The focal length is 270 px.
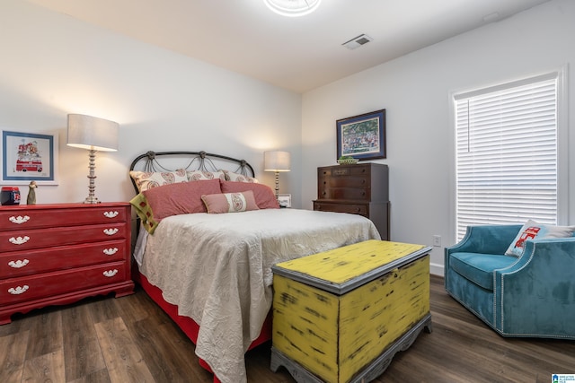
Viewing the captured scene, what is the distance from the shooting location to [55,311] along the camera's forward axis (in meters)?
2.10

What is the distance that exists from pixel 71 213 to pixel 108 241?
37 centimetres

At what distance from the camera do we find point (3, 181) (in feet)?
7.41

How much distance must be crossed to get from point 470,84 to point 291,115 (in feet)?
8.24

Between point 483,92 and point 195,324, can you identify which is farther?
point 483,92

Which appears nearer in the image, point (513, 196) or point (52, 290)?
point (52, 290)

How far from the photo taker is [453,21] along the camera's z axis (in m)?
2.58

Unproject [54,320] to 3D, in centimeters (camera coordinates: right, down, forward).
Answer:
(-170, 95, 195)

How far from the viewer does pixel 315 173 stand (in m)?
4.39

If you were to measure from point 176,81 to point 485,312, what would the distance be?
3.75 metres

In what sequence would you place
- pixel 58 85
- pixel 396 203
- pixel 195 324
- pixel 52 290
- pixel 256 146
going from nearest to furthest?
pixel 195 324, pixel 52 290, pixel 58 85, pixel 396 203, pixel 256 146

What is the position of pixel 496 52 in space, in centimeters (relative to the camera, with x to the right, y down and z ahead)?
(203, -136, 260)

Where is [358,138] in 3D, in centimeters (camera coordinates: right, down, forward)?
(99, -74, 374)

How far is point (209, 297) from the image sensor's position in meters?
1.31

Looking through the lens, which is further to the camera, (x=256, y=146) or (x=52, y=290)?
(x=256, y=146)

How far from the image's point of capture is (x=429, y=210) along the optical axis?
10.1 ft

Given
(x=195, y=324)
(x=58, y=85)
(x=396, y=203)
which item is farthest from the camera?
(x=396, y=203)

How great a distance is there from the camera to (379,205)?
3229mm

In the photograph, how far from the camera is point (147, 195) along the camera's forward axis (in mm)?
2367

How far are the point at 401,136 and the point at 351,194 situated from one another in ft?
3.10

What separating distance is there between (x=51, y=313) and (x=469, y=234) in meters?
3.49

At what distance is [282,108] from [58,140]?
2899mm

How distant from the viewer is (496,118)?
265cm
